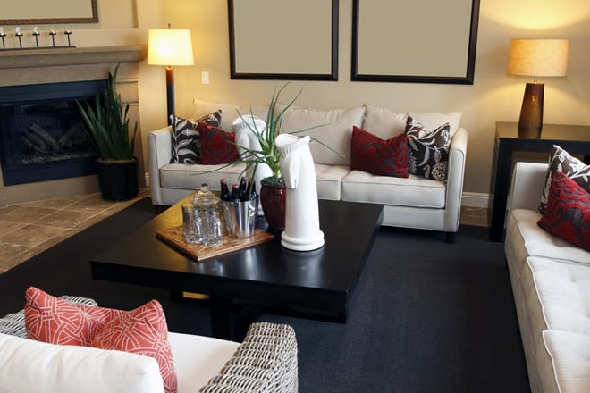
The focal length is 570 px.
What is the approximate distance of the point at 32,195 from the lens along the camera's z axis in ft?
16.7

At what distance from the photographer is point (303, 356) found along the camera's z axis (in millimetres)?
2642

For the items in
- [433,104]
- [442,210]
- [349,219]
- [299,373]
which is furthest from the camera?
[433,104]

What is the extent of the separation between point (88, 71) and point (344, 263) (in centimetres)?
359

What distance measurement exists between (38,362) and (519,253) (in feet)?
7.87

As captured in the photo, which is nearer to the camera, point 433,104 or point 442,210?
point 442,210

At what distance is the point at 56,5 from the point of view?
4882mm

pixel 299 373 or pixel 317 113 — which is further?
pixel 317 113

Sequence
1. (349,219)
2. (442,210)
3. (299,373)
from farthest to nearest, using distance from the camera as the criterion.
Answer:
1. (442,210)
2. (349,219)
3. (299,373)

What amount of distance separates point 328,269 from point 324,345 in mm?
511

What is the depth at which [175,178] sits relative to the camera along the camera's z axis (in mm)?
4563

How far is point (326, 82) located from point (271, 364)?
384 cm

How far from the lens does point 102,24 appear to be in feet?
16.7

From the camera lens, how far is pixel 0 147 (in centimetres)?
496

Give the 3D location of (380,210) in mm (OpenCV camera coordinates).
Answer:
(488, 81, 3271)

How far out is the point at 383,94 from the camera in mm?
4900

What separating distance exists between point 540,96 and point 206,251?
113 inches

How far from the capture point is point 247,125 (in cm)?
282

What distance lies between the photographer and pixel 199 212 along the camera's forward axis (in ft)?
8.48

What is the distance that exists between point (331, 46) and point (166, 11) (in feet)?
5.40

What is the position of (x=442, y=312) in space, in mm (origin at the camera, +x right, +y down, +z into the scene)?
(798, 626, 3073)

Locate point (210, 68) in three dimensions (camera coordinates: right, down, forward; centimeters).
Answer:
(-80, -121, 537)

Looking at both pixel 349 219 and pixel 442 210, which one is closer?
pixel 349 219
